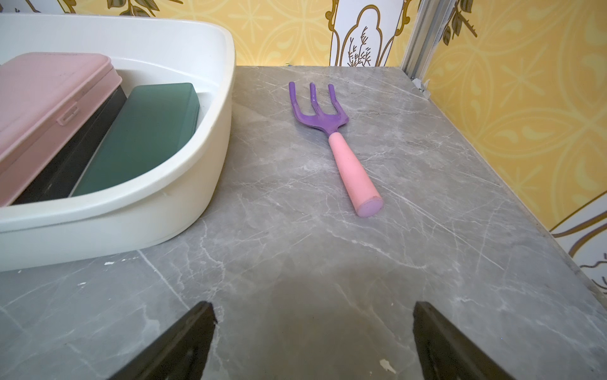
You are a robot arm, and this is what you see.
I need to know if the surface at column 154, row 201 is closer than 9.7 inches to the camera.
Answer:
yes
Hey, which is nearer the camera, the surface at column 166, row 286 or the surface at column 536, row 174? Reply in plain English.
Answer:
That would be the surface at column 166, row 286.
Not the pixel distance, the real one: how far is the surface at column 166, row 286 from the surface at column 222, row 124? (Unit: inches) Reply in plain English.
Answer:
Roughly 4.8 inches.
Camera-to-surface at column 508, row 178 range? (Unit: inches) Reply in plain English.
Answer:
About 11.9 inches from the camera.
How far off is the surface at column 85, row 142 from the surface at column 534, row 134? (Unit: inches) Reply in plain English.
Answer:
20.3 inches
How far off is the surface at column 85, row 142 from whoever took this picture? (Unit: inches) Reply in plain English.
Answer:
I'd say 8.5 inches.
